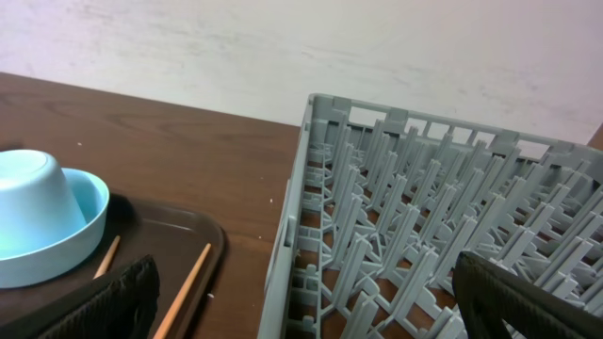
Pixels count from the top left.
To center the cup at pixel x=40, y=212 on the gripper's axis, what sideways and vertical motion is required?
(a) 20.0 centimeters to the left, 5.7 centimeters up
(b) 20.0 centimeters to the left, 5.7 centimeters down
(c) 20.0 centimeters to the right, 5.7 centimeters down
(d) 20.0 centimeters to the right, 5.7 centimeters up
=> b
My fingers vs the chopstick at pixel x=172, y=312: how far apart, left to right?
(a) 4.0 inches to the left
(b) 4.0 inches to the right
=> a
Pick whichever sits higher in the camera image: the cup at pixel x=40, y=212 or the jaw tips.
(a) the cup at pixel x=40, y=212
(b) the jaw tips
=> a
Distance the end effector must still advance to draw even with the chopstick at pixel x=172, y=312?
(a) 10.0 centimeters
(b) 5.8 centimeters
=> a
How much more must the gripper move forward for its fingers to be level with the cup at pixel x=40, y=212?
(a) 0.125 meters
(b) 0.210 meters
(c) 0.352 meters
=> a
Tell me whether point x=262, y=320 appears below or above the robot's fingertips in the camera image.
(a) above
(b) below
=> b
